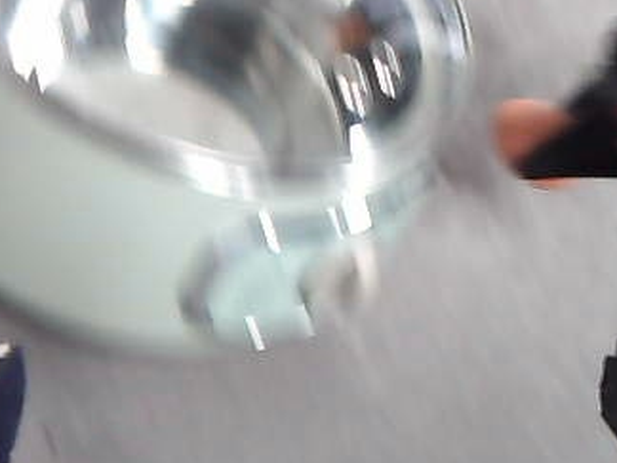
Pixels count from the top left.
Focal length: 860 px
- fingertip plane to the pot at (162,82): 0.362 m
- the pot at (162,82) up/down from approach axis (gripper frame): down 0.038 m
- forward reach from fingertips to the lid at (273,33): 0.352 m
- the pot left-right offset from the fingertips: left 0.088 m
